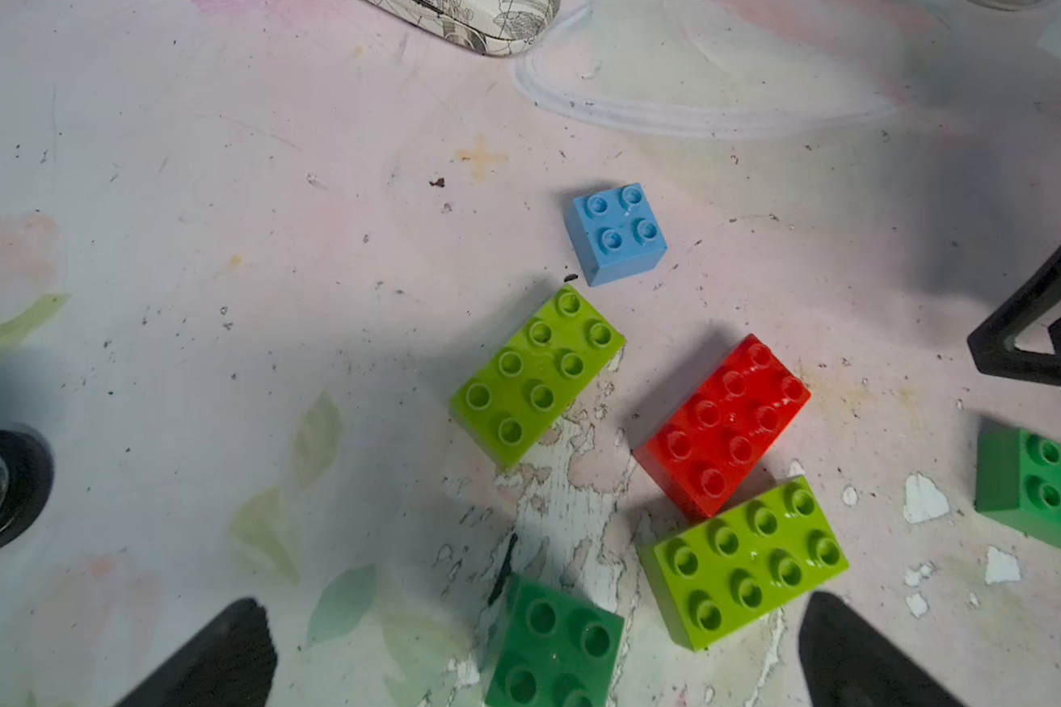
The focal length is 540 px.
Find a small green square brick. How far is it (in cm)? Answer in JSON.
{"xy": [553, 657], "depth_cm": 15.0}
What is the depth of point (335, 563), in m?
0.187
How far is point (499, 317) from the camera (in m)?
0.227
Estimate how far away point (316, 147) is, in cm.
24.7
